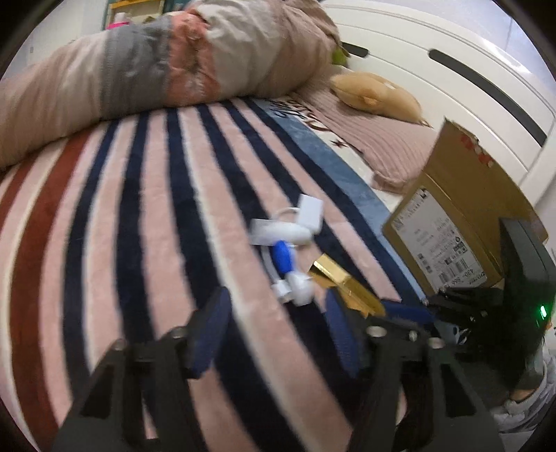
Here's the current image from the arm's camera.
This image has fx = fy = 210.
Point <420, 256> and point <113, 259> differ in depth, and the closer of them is point <113, 259>.
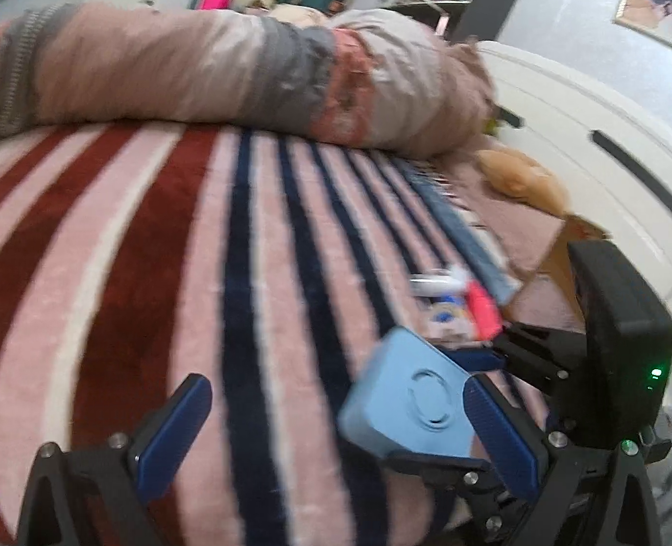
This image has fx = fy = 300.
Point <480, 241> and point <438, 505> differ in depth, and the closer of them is point <438, 505>.
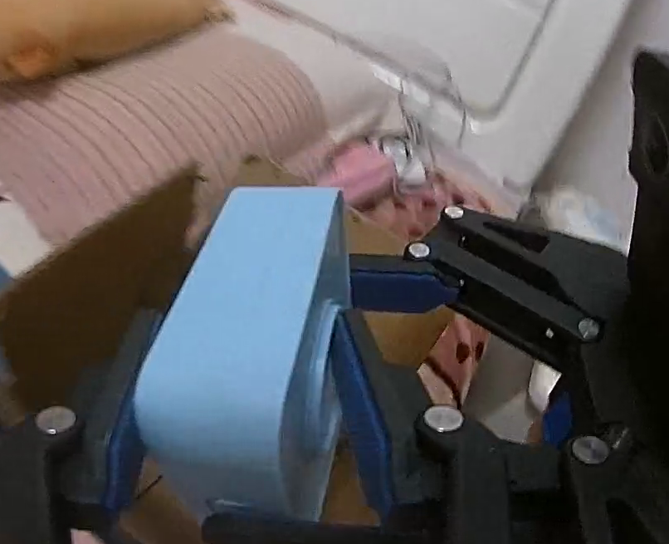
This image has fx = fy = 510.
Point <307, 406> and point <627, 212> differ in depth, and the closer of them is point <307, 406>.
